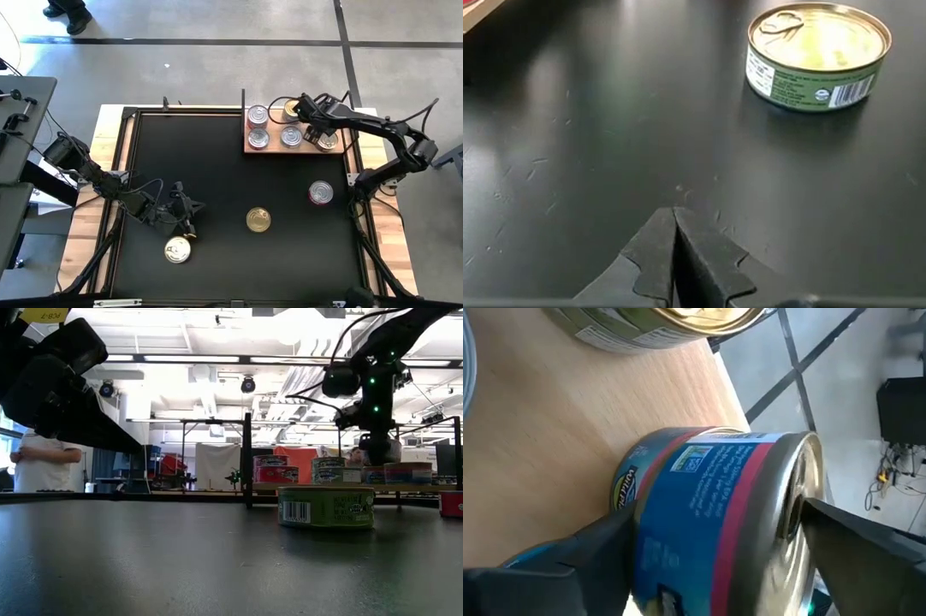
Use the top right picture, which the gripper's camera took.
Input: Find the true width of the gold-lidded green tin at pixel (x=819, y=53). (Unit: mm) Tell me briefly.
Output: The gold-lidded green tin at pixel (x=819, y=53): about 77 millimetres.
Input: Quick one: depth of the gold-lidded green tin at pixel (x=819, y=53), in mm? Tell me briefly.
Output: That's 225 millimetres.
